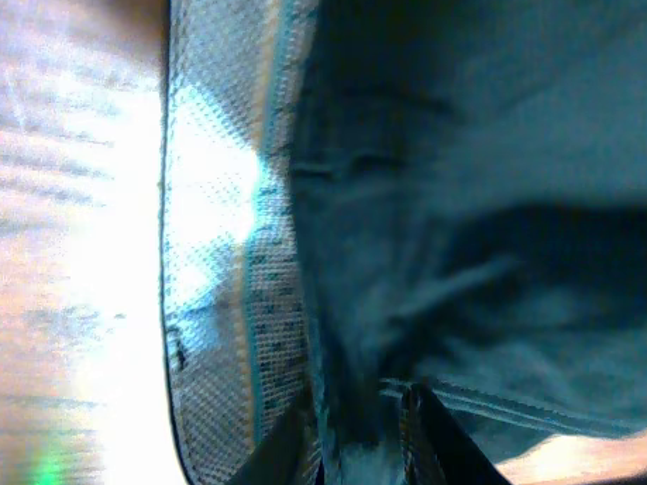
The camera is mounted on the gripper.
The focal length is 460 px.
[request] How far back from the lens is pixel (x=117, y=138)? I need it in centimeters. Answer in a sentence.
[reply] The camera sees pixel (x=117, y=138) at a depth of 10.3 cm.
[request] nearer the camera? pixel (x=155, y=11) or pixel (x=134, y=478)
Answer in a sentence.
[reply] Pixel (x=155, y=11) and pixel (x=134, y=478) differ in depth, and the closer of them is pixel (x=155, y=11).
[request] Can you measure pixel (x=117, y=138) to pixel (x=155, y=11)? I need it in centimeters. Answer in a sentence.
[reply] The Euclidean distance from pixel (x=117, y=138) to pixel (x=155, y=11) measures 2.8 cm.
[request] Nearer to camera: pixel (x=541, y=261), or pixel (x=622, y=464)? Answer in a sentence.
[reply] Looking at pixel (x=541, y=261) and pixel (x=622, y=464), the camera sits closer to pixel (x=541, y=261).
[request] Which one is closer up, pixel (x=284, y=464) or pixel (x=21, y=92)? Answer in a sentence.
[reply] Out of pixel (x=284, y=464) and pixel (x=21, y=92), closest to the camera is pixel (x=284, y=464).
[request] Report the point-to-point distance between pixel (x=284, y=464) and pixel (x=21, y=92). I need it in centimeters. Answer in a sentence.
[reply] The distance separating pixel (x=284, y=464) and pixel (x=21, y=92) is roughly 8.6 cm.
